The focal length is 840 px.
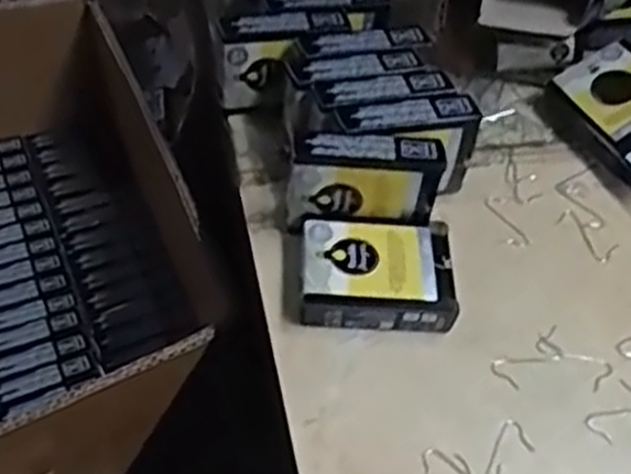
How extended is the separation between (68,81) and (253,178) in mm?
358

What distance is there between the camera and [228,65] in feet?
1.52

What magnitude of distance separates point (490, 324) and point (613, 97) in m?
0.18

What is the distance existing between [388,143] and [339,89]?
0.151 ft

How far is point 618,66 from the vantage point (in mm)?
494

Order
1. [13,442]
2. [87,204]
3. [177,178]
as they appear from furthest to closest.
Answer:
[87,204], [177,178], [13,442]

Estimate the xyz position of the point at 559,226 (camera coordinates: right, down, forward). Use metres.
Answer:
(0.132, -0.006, 0.456)

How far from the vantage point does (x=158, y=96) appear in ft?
2.88

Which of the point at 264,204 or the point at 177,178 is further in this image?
the point at 177,178

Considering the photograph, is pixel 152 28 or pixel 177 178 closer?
pixel 177 178

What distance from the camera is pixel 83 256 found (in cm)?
63.2

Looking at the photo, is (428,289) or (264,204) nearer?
(428,289)

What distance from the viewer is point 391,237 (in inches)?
16.20

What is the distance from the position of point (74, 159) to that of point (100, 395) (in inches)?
12.31

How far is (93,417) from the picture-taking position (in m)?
0.43

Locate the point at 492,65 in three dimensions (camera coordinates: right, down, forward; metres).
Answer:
(0.111, -0.107, 0.528)

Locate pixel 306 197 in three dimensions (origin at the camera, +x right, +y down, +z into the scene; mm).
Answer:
(-4, -19, 413)

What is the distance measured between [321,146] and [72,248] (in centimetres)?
30.8

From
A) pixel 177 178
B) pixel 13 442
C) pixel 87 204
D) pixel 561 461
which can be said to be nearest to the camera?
pixel 561 461

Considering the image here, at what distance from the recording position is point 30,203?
659mm

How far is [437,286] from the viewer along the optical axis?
0.40m

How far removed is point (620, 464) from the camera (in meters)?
0.36

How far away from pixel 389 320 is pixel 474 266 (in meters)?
0.06
